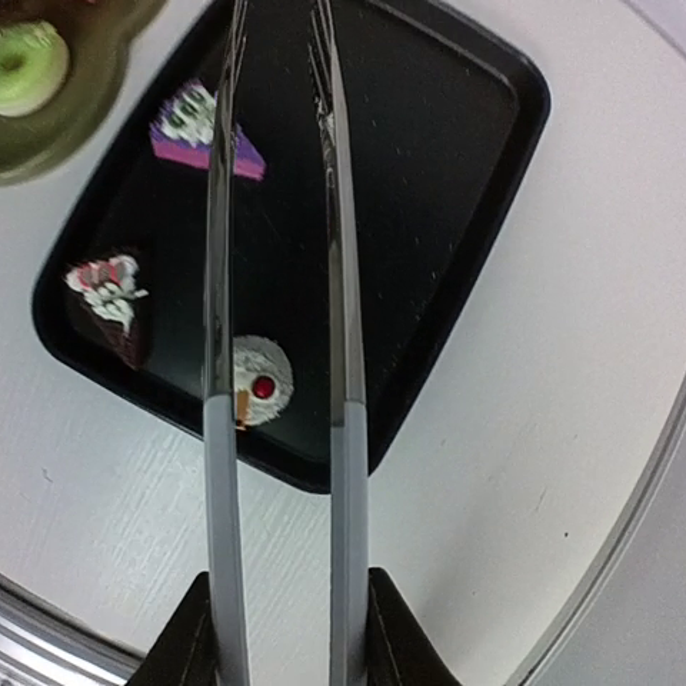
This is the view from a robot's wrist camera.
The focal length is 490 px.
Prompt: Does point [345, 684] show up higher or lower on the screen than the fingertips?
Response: lower

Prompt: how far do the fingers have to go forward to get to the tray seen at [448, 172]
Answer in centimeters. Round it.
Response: 27 centimeters

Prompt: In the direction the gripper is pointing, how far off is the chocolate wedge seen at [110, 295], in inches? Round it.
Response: 7 inches

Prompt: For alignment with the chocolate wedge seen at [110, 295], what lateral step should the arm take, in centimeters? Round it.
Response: left by 10 centimeters

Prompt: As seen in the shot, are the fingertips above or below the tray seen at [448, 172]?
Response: below

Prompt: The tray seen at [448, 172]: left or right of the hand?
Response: right

